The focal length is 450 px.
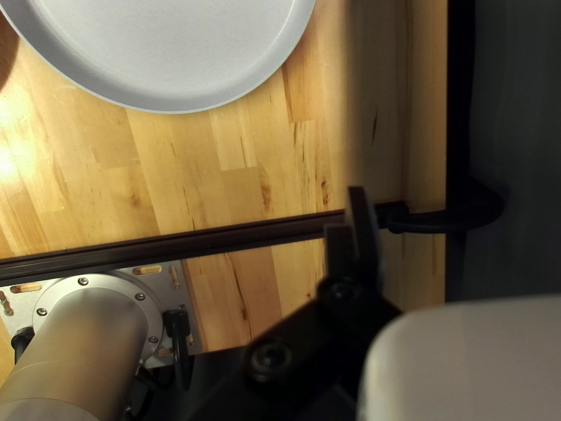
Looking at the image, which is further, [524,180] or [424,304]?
[424,304]

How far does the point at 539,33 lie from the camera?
0.388m

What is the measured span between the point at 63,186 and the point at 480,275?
1.558 ft

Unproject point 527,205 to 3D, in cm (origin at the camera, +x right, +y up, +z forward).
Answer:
(25.2, 0.5, 43.9)

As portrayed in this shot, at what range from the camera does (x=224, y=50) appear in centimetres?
38.6

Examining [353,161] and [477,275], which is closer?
[353,161]

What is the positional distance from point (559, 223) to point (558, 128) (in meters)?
0.087

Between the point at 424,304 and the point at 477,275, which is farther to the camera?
the point at 477,275

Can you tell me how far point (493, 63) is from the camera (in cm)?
45.0

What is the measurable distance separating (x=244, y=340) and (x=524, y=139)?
0.366 m

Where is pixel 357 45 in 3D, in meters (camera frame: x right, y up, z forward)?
(0.069, 0.146, 0.393)

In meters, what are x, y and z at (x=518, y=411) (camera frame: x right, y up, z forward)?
(0.032, -0.027, 0.059)

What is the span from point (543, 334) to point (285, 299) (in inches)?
17.02

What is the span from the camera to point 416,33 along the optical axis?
39.1 cm

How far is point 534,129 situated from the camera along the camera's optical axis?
41.0 centimetres

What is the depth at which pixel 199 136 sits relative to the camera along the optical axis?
1.369ft

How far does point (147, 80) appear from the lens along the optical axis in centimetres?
39.2

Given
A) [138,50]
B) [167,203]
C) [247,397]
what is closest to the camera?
[247,397]

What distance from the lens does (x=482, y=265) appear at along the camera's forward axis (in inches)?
21.10

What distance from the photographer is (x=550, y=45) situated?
0.375 metres

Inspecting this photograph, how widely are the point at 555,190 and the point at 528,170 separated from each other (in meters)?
0.038

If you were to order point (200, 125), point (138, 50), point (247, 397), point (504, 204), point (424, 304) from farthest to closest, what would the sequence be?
point (424, 304) → point (504, 204) → point (200, 125) → point (138, 50) → point (247, 397)

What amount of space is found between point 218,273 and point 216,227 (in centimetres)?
5.2
